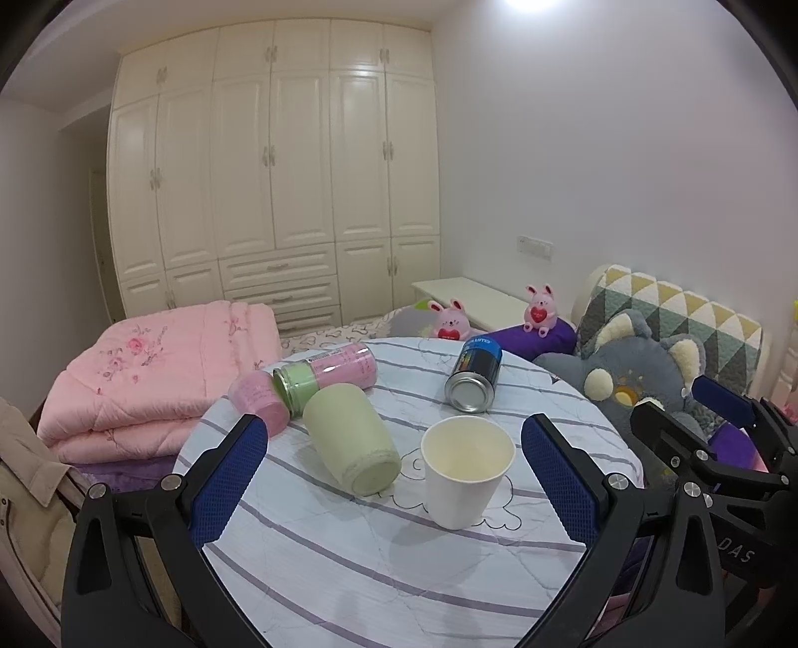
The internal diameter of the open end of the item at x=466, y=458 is 66 mm.
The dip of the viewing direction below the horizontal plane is 22°.
